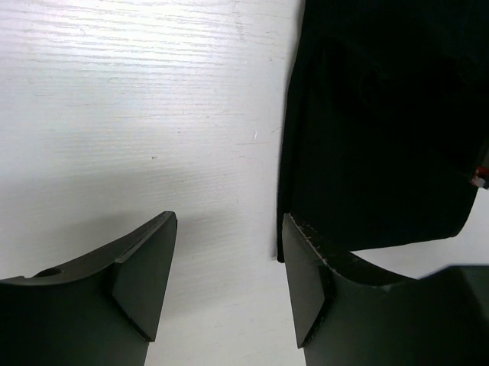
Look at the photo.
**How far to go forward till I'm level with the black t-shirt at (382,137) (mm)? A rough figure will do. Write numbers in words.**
one hundred thirty-three millimetres

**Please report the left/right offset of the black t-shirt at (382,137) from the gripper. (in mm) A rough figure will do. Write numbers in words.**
right one hundred forty millimetres

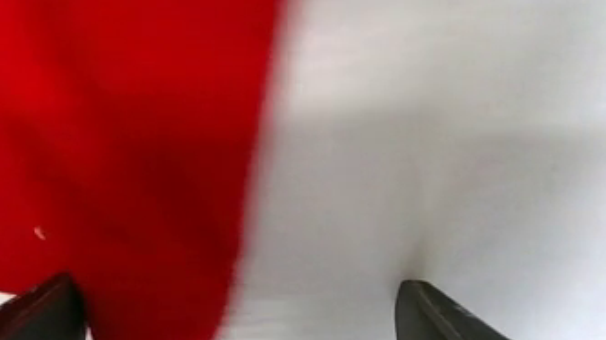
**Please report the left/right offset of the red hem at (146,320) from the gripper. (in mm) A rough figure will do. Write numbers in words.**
left twenty-three millimetres

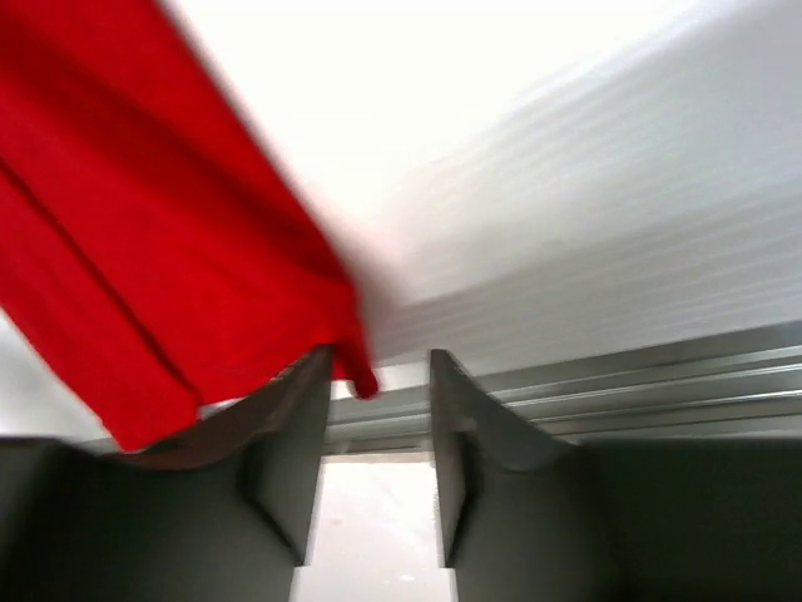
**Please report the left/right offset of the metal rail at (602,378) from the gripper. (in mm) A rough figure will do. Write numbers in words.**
right sixty-nine millimetres

